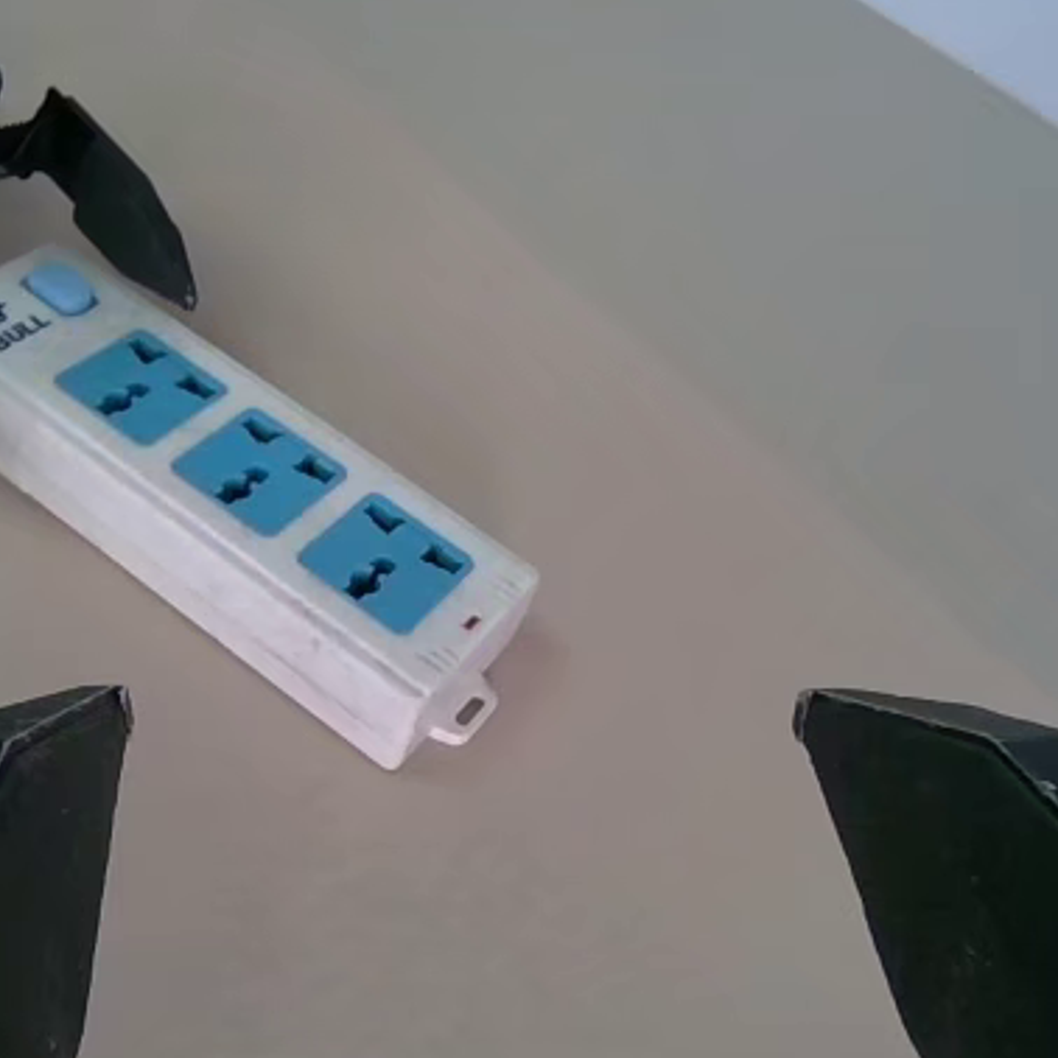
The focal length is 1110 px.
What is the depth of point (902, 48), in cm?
59.0
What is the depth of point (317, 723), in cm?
28.1
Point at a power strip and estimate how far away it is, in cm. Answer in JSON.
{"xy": [300, 552], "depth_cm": 26.8}
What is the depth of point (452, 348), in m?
0.373
